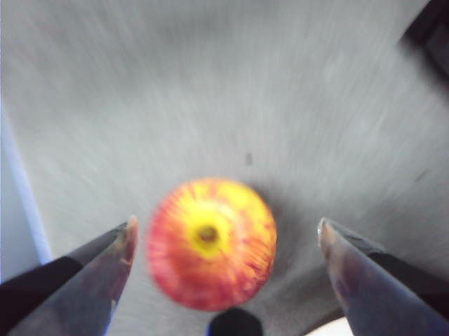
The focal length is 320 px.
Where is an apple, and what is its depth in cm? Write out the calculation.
Position in the image: (211, 236)
Endpoints: (211, 178), (211, 310)
Apparent size = 310 − 178 = 132 px
Actual size ≈ 6.6 cm
Distance from the camera = focal length × actual size ÷ apparent size = 320 × 6.6 ÷ 132 = 16.0 cm
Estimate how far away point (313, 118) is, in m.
0.24
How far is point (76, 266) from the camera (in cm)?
8.9
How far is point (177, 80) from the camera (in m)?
0.25
